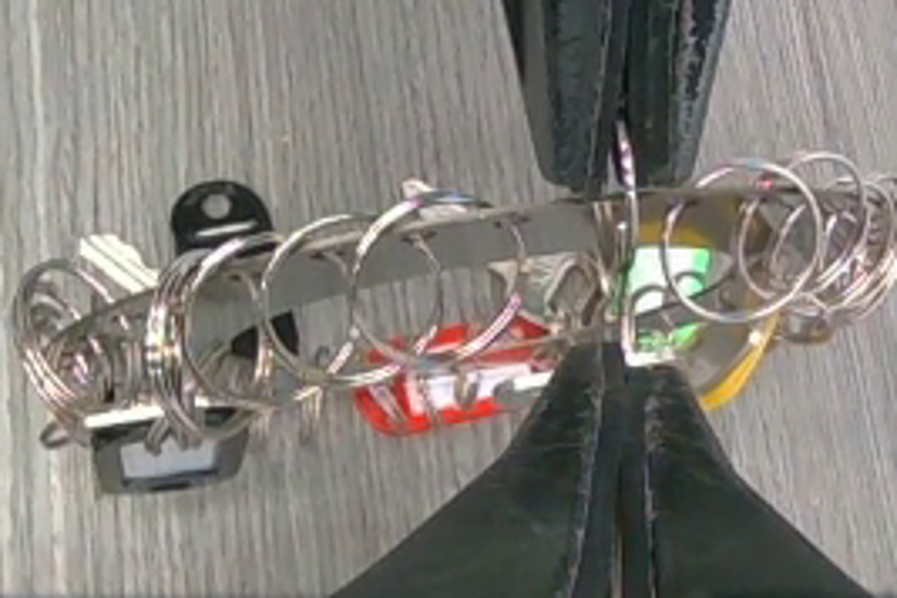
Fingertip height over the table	15.8 centimetres
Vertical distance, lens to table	29.8 centimetres
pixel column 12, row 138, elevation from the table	0.0 centimetres
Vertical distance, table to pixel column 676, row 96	17.6 centimetres
